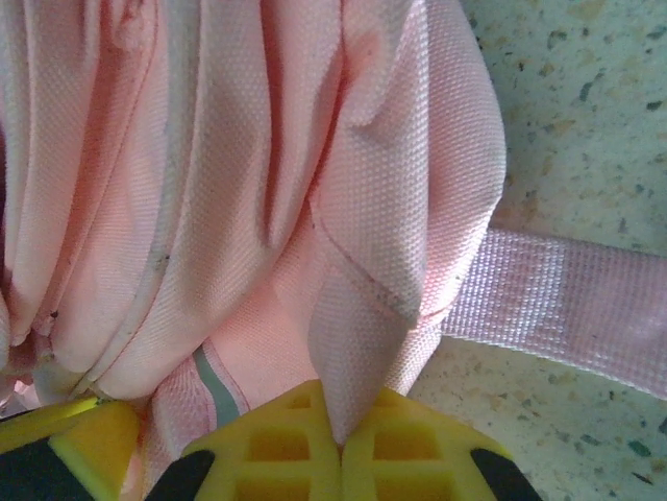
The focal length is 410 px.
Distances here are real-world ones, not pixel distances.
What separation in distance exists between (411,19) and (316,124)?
2.4 cm

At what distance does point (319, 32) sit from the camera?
70 millimetres

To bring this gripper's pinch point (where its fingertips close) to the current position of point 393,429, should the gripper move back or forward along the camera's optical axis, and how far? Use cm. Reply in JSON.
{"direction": "back", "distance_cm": 2.2}

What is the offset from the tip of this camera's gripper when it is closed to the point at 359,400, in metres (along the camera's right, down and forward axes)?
(0.003, -0.008, -0.019)

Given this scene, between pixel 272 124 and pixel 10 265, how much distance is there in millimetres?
81

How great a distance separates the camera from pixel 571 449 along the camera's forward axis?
86 millimetres

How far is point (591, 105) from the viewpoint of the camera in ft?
0.26

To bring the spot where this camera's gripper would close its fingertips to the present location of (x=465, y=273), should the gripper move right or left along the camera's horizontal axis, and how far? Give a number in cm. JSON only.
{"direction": "right", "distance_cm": 2.7}

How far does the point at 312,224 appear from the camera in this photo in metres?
0.09

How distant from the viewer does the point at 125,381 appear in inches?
4.74

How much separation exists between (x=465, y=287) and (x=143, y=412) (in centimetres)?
11.4

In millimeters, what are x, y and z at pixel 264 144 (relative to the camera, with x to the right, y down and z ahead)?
(-14, -21, 79)

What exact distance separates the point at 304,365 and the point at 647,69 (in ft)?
0.31

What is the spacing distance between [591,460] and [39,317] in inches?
5.85

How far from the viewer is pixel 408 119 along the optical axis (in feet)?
0.23

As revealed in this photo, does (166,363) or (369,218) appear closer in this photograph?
(369,218)

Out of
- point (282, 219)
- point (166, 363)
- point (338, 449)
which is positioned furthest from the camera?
point (166, 363)

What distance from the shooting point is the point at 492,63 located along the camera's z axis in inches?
3.51

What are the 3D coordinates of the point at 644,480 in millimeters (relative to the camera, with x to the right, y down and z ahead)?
(60, 43, 78)

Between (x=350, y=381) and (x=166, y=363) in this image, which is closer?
(x=350, y=381)

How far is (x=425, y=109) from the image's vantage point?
72 mm

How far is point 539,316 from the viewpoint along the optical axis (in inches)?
3.43

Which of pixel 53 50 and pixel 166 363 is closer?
pixel 53 50

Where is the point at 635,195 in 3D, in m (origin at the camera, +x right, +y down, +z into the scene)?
(0.056, -0.011, 0.075)

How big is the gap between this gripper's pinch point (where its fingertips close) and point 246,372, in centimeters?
3.7

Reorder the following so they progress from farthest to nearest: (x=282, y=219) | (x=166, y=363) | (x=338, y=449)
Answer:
(x=166, y=363), (x=282, y=219), (x=338, y=449)
